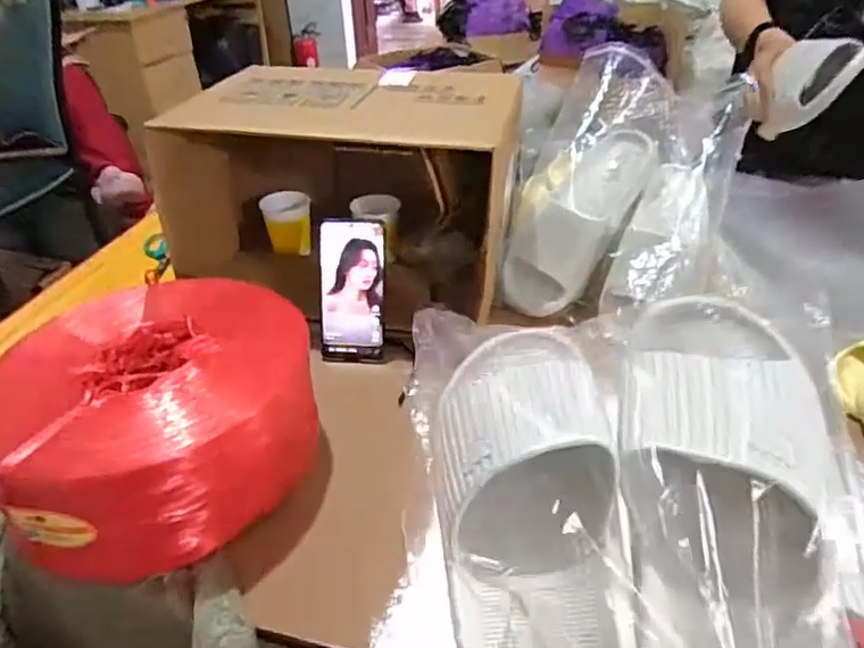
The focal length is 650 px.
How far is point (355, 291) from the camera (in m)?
0.735
